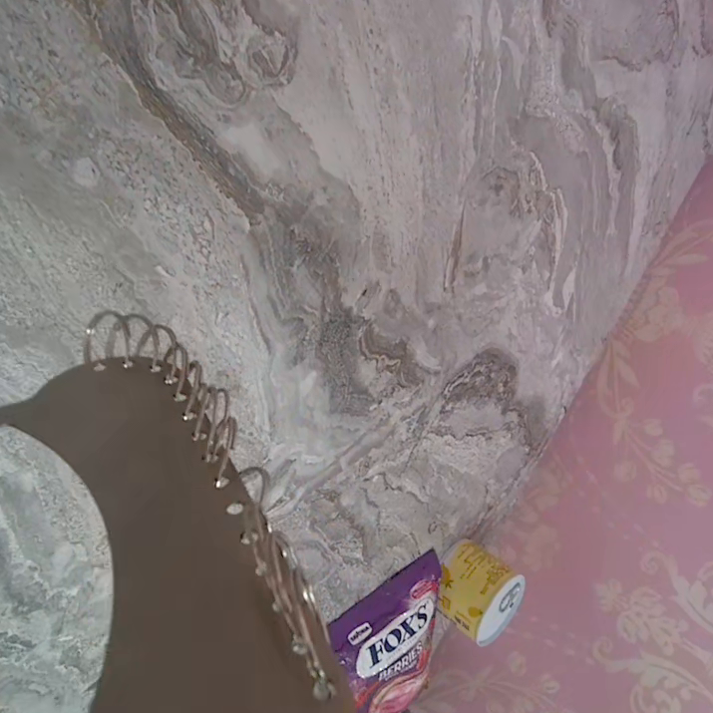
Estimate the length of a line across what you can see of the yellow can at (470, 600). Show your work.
Physical span ≈ 7.0 cm
Edges: (454, 624), (500, 560)
Span in pixels = √((500 - 454)² + (624 - 560)²) = 79 px
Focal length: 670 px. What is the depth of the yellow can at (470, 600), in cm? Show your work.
Distance from the camera = focal length · physical span / span in pixels = 670 · 7.0 / 79 = 59.4 cm
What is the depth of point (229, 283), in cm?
33.4
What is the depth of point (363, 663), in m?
0.57
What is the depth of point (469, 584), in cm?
62.6
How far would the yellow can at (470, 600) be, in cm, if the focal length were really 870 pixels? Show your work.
Distance from the camera = focal length · physical span / span in pixels = 870 · 7.0 / 79 = 77.1 cm
